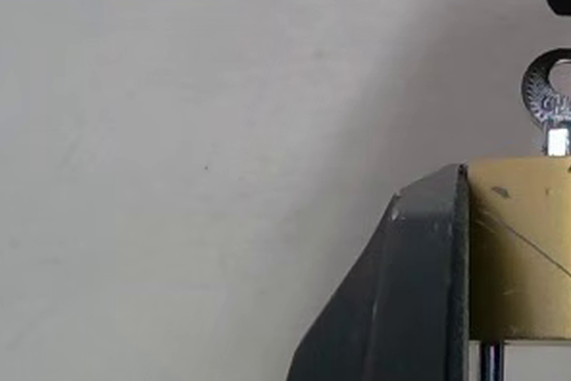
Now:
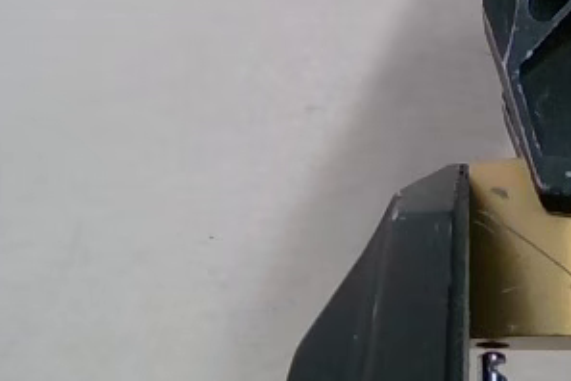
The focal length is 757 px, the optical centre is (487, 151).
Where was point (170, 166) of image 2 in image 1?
[168, 95]
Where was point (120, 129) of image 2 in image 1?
[119, 57]
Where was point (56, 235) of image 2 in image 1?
[44, 151]
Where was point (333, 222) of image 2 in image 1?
[333, 160]
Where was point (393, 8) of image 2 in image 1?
out of view
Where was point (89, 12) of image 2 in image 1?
out of view
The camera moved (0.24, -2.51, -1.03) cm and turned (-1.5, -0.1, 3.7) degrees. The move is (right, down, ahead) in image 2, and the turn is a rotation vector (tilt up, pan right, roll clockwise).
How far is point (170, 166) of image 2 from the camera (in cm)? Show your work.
In image 1: (168, 95)
Lens distortion: small
With the camera's turn undone = (168, 95) rotated by (1.5, 0.1, -3.7) degrees = (165, 96)
Parallax in y = 96 - 166 = -70 px
Pixels from centre = 96 - 151 = -55 px
Depth = (focal length · move down - pixels from centre · move ahead) / parallax = (757 · (-2.51) - (-55) · (-1.03)) / (-70) = (-1900.07 - 56.65) / (-70) = -1956.72 / (-70) = 28.0 cm
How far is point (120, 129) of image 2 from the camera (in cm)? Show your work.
In image 1: (119, 57)
Lens distortion: small
With the camera's turn undone = (119, 57) rotated by (1.5, 0.1, -3.7) degrees = (114, 61)
Parallax in y = 61 - 129 = -68 px
Pixels from centre = 61 - 151 = -90 px
Depth = (focal length · move down - pixels from centre · move ahead) / parallax = (757 · (-2.51) - (-90) · (-1.03)) / (-68) = (-1900.07 - 92.7) / (-68) = -1992.77 / (-68) = 29.3 cm
